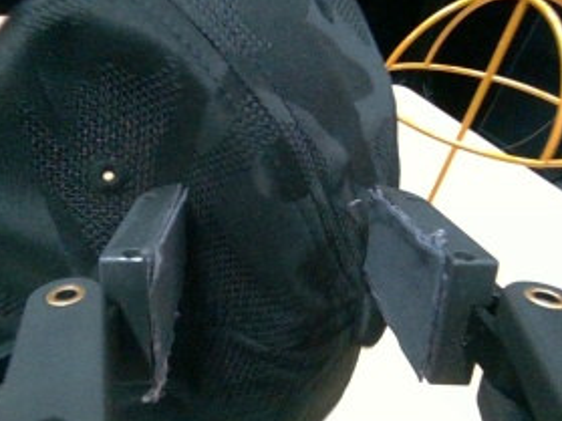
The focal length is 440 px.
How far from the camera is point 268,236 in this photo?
0.098m

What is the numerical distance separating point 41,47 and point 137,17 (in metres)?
0.026

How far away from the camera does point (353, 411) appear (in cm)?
32.8

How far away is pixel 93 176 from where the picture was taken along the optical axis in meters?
0.093

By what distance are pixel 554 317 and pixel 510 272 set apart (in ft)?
1.497

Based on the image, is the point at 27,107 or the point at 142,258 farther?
the point at 27,107

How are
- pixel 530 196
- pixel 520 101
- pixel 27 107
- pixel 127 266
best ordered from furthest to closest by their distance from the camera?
1. pixel 520 101
2. pixel 530 196
3. pixel 27 107
4. pixel 127 266

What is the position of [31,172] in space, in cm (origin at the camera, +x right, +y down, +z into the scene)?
(-5.5, -0.8, 9.1)

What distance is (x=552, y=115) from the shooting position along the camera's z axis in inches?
62.46

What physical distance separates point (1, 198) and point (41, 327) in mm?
49

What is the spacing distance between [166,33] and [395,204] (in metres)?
0.066

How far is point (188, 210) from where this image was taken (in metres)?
0.095

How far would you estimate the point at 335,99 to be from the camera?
0.130 meters

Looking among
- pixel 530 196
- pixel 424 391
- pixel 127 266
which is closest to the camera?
pixel 127 266

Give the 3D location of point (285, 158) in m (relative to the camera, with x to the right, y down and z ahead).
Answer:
(0.001, -0.013, 0.107)

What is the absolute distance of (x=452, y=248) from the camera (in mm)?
77

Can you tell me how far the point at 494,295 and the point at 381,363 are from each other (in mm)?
311

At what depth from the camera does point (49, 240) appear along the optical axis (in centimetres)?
9.6

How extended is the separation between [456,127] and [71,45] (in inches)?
28.03

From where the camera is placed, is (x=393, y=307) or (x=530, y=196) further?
(x=530, y=196)

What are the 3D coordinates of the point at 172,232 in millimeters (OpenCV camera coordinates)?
(-20, 4, 81)

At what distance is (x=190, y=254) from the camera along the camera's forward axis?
9.8 cm

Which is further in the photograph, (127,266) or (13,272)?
(13,272)
